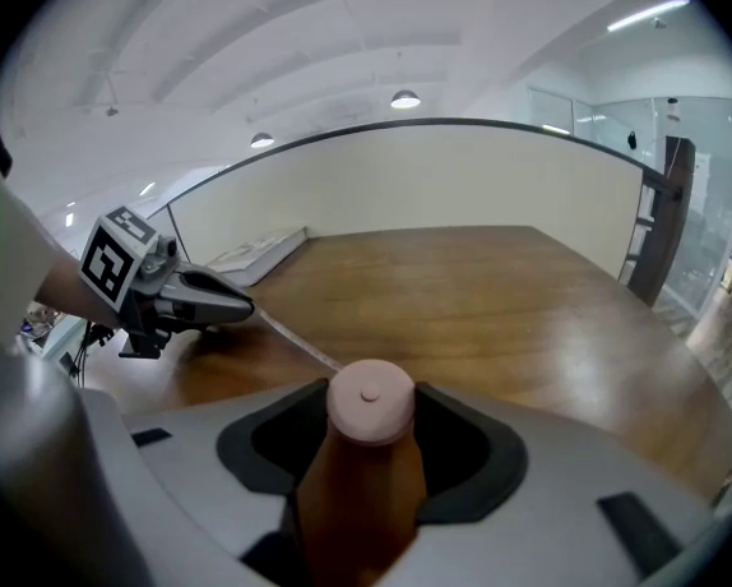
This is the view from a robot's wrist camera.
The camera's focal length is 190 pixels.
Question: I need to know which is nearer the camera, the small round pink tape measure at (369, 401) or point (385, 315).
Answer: the small round pink tape measure at (369, 401)

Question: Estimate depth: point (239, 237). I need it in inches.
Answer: approx. 22.8 in

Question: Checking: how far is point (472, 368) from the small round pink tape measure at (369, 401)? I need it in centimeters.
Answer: approx. 8.9 cm

